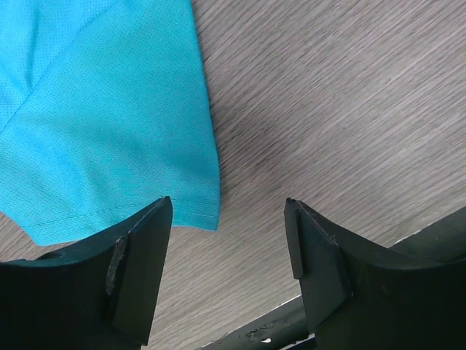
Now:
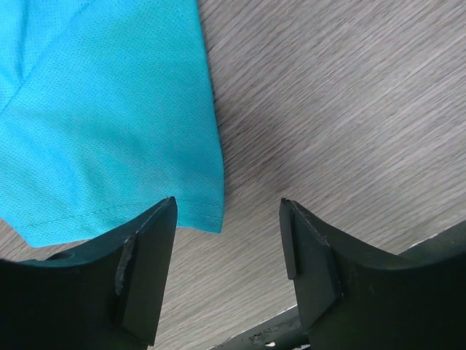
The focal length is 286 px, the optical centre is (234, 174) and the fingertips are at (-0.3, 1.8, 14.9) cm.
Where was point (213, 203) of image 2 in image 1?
[210, 202]
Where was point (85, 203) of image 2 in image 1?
[89, 203]
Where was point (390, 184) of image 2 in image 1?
[375, 183]
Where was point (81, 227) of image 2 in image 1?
[85, 226]
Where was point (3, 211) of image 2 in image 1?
[11, 211]
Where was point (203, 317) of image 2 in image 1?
[201, 313]
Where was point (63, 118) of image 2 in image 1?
[69, 123]
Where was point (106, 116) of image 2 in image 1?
[109, 121]
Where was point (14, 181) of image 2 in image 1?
[22, 183]
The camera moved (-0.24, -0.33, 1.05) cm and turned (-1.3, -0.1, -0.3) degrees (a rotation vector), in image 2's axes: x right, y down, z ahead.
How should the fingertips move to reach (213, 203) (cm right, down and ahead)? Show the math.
Same point in image 1: (210, 202)
Lens distortion: small
Corrected for the turn = (210, 202) rotated by (1.3, 0.1, 0.3) degrees = (210, 195)
Parallax in y = 195 - 203 = -8 px, too small to triangulate
Estimated depth ≈ 16.4 cm
Right of the camera = (x - centre x) × depth / focal length = (213 - 234) × 16.4 / 286 = -1.2 cm
Down from the camera = (y - centre y) × depth / focal length = (203 - 174) × 16.4 / 286 = 1.7 cm
Offset = (right, down, depth) - fingertips = (-1.2, 1.7, 16.4) - (-0.3, 1.8, 14.9) = (-0.9, -0.1, 1.5) cm
Is that point where the fingertips would close? maybe
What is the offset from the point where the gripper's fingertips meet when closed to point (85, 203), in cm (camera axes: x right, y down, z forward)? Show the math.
Same point in image 1: (89, 203)
Lens distortion: small
Corrected for the turn = (89, 203) rotated by (1.3, 0.1, 0.3) degrees = (90, 196)
Parallax in y = 196 - 203 = -7 px, too small to triangulate
Estimated depth ≈ 17.2 cm
Right of the camera = (x - centre x) × depth / focal length = (85 - 234) × 17.2 / 286 = -9.0 cm
Down from the camera = (y - centre y) × depth / focal length = (203 - 174) × 17.2 / 286 = 1.7 cm
Offset = (right, down, depth) - fingertips = (-9.0, 1.7, 17.2) - (-0.3, 1.8, 14.9) = (-8.7, -0.1, 2.3) cm
Is that point where the fingertips would close? no
